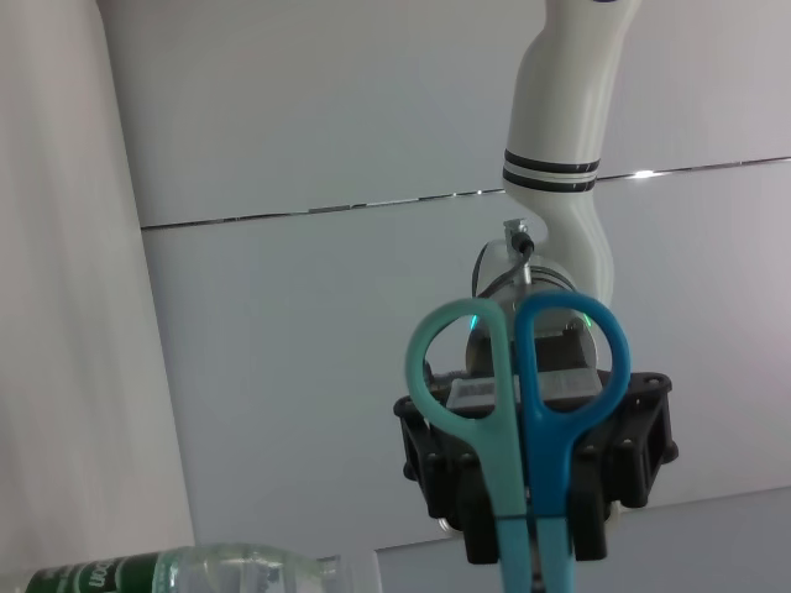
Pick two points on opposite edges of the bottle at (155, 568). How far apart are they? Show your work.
Physical span ≈ 12.6 cm
Edge pixels: (45, 568), (336, 568)
Span in pixels = 336 - 45 = 291 px
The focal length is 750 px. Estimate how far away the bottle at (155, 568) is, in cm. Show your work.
Depth = focal length * physical span / span in pixels = 750 * 12.6 / 291 = 32.5 cm
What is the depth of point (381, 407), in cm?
83.4
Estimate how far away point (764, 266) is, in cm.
84.4
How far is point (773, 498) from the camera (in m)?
0.91
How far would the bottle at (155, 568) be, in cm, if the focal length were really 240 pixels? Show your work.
Depth = focal length * physical span / span in pixels = 240 * 12.6 / 291 = 10.4 cm
